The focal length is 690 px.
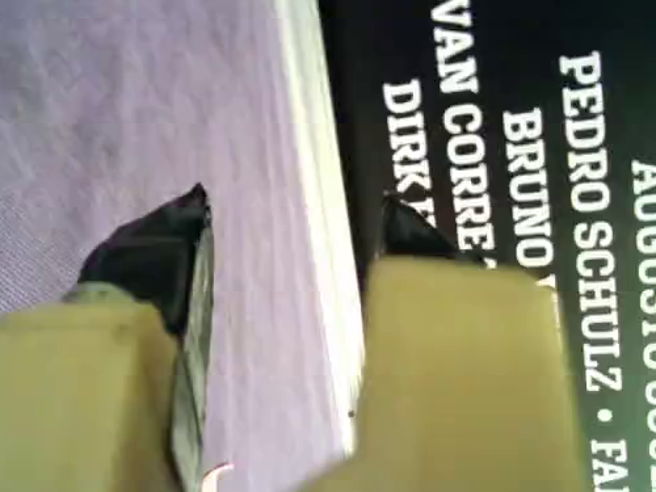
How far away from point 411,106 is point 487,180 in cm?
7.8

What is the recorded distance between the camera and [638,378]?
53.2 centimetres

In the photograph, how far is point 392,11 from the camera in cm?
48.4

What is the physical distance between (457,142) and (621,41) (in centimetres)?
12.4

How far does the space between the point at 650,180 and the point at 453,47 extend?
0.546 ft

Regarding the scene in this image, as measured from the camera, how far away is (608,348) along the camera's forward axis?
53.2 centimetres

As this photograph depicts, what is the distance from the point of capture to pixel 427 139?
0.511 m

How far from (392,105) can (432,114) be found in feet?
0.096

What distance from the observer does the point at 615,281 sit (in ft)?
1.700

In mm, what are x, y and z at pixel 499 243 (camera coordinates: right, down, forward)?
(129, -2, 527)

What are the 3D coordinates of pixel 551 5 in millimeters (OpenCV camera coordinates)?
(147, -158, 464)

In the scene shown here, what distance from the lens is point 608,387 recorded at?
0.539 meters

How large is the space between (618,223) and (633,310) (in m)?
0.068

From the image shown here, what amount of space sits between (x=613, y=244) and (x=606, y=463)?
0.180 metres

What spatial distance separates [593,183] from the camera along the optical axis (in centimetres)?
50.0

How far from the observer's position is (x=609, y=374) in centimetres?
53.7

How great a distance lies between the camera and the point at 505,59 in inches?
18.89

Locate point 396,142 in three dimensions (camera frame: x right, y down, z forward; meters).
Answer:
(0.051, -0.077, 0.517)
